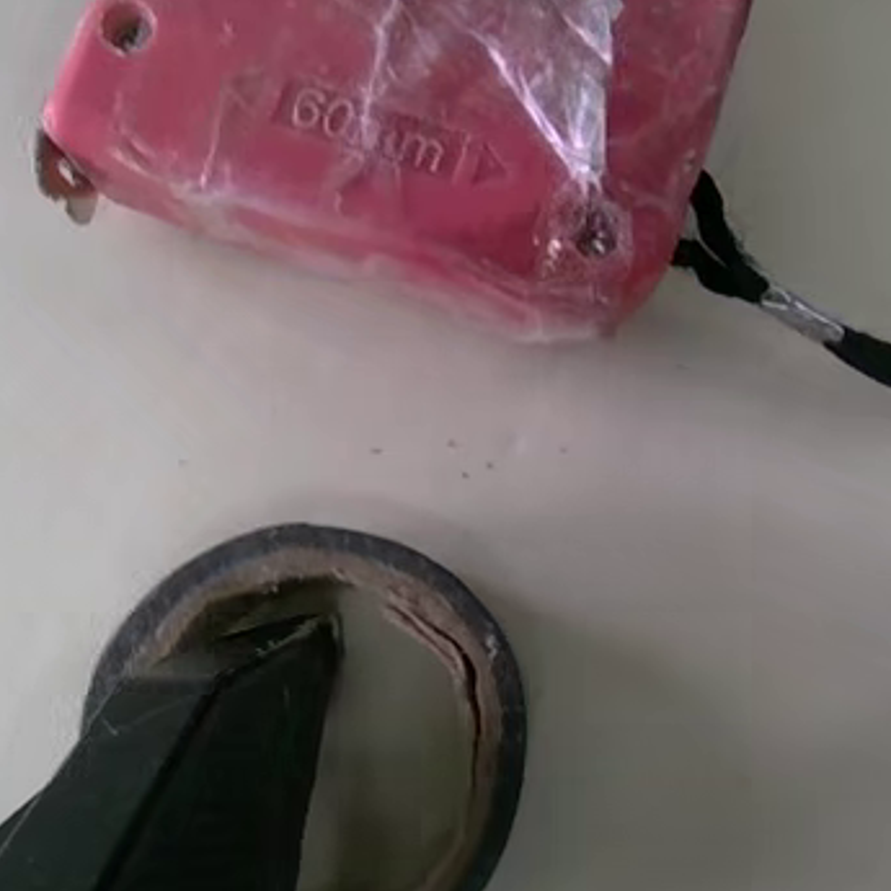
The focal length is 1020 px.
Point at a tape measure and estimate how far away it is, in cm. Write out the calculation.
Pixel: (393, 107)
Edge pixels: (50, 144), (708, 144)
Apparent size = 708 - 50 = 658 px
Real size ≈ 6.3 cm
Depth = focal length * real size / apparent size = 1020 * 6.3 / 658 = 9.8 cm
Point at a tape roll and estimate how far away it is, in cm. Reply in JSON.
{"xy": [494, 732], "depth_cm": 10.1}
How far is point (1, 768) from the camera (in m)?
0.103
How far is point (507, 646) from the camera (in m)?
0.103
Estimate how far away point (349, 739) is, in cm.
10.3
